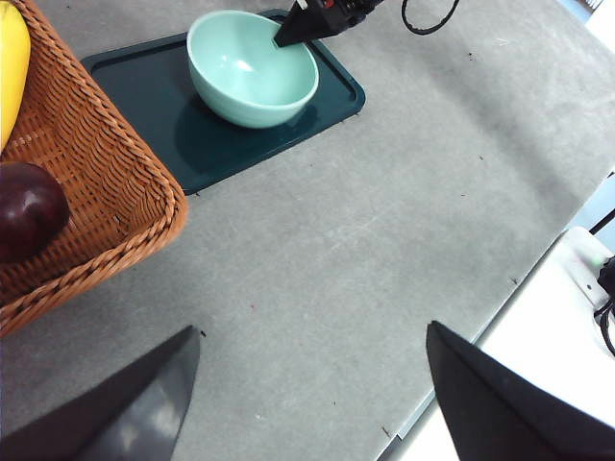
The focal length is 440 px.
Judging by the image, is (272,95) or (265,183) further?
(272,95)

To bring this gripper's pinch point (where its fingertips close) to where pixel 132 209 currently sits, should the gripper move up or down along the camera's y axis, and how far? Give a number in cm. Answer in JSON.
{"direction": "up", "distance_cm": 4.6}

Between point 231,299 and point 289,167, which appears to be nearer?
point 231,299

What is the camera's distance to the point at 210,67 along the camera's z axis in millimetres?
429

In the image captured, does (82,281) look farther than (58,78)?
No

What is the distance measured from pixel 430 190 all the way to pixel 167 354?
41.6 cm

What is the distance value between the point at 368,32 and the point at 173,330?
18.06 inches

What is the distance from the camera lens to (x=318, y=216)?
1.353ft

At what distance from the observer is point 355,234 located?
16.40 inches

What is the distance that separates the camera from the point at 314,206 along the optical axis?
416 mm

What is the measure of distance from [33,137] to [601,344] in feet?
1.854

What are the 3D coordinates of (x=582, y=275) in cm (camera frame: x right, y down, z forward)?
(30.3, 5.0, 49.7)

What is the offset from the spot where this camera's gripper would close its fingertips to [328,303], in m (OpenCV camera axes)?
(0.010, 0.032, 0.250)

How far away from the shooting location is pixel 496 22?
71.2cm

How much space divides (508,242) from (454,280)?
98 millimetres

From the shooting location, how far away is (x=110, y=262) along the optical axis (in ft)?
0.869

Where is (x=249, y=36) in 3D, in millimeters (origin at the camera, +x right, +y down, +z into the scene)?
(-66, -196, 441)

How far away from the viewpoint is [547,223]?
52.0 cm

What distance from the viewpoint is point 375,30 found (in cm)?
58.7

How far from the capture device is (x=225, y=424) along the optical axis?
0.304 m

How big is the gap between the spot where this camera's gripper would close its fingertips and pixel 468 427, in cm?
4.4

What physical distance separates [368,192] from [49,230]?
28.4 centimetres

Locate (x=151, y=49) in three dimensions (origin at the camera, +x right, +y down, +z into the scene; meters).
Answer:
(-0.161, -0.180, 0.433)

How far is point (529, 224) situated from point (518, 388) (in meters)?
0.475

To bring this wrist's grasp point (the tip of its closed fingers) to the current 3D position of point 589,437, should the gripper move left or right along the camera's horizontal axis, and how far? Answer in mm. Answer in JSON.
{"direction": "right", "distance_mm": 43}

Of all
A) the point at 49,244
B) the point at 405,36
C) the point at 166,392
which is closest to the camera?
the point at 166,392

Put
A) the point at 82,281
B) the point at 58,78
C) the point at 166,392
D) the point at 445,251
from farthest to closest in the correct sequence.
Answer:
1. the point at 445,251
2. the point at 58,78
3. the point at 82,281
4. the point at 166,392
